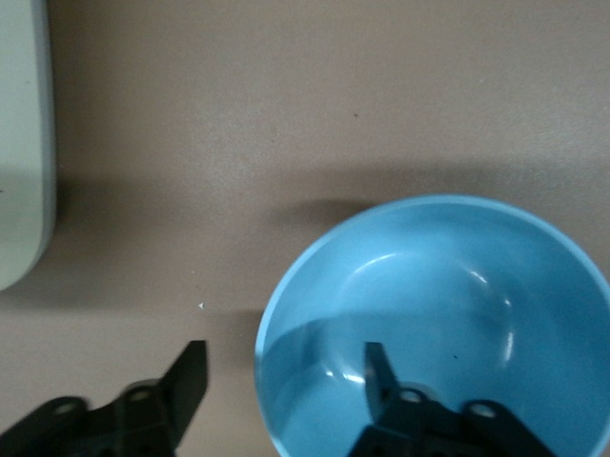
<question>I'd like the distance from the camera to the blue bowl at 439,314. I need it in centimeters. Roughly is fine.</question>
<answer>18 cm.</answer>
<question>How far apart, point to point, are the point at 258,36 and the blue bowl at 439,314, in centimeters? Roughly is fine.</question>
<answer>16 cm.</answer>
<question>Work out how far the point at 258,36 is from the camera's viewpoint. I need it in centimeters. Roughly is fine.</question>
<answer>17 cm.</answer>
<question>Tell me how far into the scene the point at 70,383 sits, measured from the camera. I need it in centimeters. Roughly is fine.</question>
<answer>21 cm.</answer>
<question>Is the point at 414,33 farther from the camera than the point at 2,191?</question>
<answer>Yes.</answer>
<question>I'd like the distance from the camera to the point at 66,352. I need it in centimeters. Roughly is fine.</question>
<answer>21 cm.</answer>
